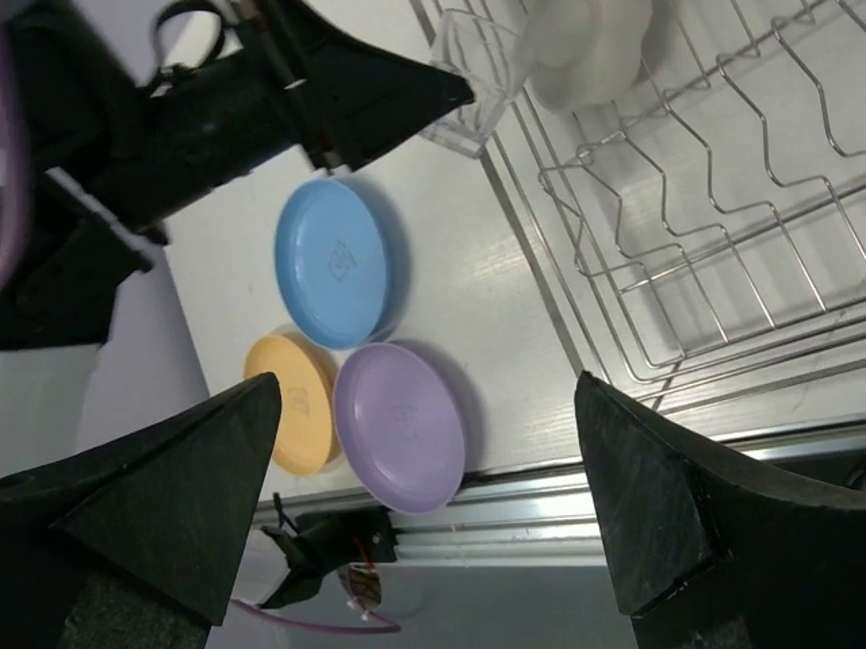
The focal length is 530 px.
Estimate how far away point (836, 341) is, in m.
0.347
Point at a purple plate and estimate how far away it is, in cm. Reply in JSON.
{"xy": [398, 419], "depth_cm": 61.8}
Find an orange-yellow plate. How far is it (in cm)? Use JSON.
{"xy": [305, 446], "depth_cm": 73.6}
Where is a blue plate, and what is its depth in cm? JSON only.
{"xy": [332, 249], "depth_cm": 63.6}
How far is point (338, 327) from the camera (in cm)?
64.8
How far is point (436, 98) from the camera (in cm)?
29.6
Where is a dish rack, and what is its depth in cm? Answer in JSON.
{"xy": [698, 246], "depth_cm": 38.9}
